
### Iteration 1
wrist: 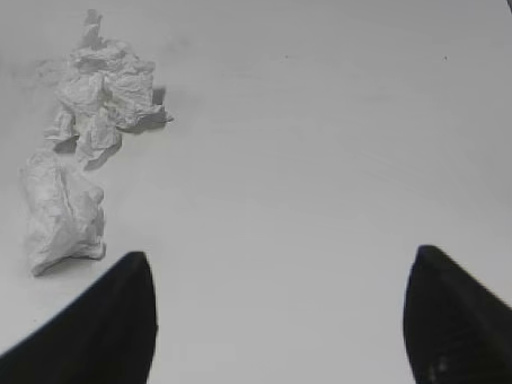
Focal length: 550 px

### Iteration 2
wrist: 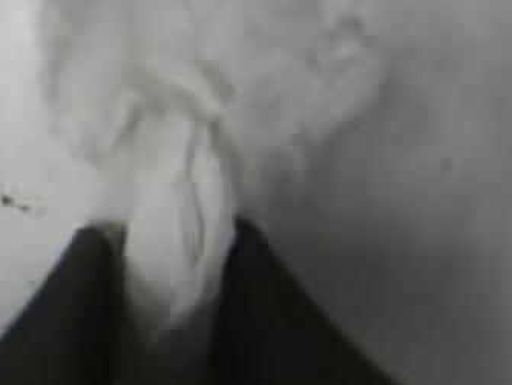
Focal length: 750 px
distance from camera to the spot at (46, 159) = 10 centimeters.
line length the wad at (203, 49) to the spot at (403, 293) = 5 centimeters.
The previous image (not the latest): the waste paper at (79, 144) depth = 42 centimeters.
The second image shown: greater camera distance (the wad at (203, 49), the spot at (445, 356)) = The spot at (445, 356).
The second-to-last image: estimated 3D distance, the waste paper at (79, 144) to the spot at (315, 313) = 21 centimeters.
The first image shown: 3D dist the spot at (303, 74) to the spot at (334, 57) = 4 centimeters.
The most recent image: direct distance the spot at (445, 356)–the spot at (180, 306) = 5 centimeters.
